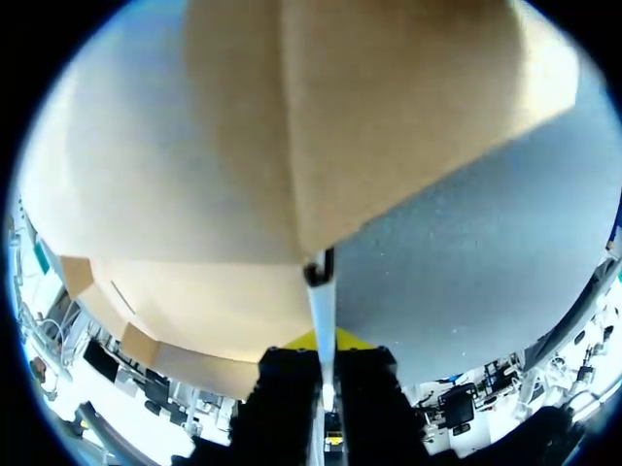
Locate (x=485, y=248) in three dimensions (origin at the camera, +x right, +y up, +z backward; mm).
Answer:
(80, 1, -79)

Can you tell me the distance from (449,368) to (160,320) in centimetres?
30.6

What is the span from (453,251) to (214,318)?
0.146 m

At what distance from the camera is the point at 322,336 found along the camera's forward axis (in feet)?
0.218

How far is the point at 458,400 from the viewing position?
1784mm

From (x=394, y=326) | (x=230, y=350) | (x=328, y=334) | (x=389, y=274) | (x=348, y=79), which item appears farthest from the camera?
(x=230, y=350)

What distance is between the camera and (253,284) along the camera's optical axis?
0.099 metres

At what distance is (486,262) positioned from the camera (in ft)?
0.275

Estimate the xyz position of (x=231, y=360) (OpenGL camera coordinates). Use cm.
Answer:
(-8.4, -10.1, -15.0)

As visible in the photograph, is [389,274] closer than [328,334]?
No

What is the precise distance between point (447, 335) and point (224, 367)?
189 mm

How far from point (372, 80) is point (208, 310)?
145 mm

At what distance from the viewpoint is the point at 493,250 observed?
7.9 centimetres

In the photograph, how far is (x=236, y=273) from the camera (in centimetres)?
9.5

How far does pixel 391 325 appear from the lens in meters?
0.112

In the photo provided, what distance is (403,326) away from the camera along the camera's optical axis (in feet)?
0.371

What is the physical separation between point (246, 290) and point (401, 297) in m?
0.082

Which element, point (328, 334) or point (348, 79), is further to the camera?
point (328, 334)

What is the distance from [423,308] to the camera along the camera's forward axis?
103 mm

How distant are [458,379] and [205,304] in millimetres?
3587

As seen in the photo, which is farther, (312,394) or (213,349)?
(213,349)

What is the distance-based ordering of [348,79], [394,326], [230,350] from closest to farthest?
[348,79] < [394,326] < [230,350]

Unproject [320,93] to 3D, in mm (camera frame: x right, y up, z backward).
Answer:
(-1, 46, -47)
